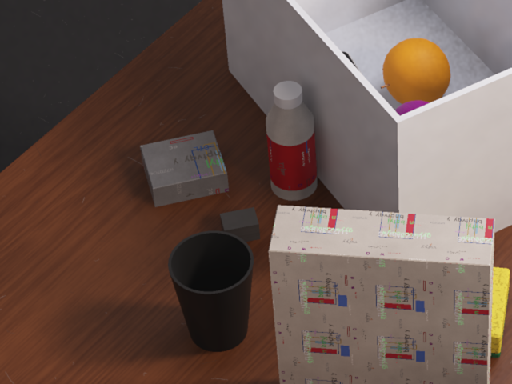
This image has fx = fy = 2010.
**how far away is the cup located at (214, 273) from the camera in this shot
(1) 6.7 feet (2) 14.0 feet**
1

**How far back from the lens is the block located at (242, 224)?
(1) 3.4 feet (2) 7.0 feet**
2

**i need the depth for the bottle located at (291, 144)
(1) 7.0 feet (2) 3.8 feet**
1

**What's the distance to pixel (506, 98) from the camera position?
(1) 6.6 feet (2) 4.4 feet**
1

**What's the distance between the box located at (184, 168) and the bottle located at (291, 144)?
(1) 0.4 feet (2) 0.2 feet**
1

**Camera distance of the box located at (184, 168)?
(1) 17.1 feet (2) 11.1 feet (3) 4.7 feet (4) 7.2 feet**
4

